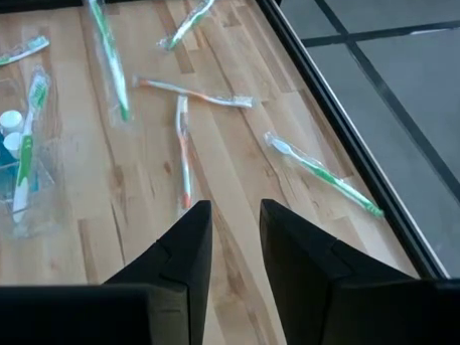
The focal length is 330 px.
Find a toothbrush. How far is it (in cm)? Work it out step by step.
Pixel: (287, 149)
Opposite edges: (265, 134), (383, 213)
Span in pixels = √((383 − 265)² + (213 − 134)²) = 142 px
Physical span ≈ 20.1 cm
Depth = focal length × physical span / span in pixels = 330 × 20.1 / 142 = 46.7 cm
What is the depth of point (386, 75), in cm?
185.9
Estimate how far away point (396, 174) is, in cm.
153.6
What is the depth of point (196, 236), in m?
0.08
